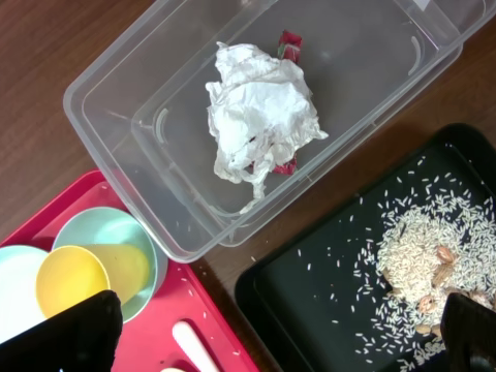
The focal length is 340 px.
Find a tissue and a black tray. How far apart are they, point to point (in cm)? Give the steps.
Tissue: at (261, 112), depth ≈ 31.3 cm
Black tray: at (289, 310), depth ≈ 35.0 cm
Difference in the image plane ≈ 20.1 cm
Depth difference = 35.0 - 31.3 = 3.7 cm
Total distance = sqrt(difference in the image plane^2 + depth difference^2) = sqrt(20.1^2 + 3.7^2) = 20.4 cm
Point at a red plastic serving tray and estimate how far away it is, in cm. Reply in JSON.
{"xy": [150, 351], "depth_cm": 37.1}
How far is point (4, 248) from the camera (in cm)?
38.2
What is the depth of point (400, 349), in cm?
33.2
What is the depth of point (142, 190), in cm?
29.0
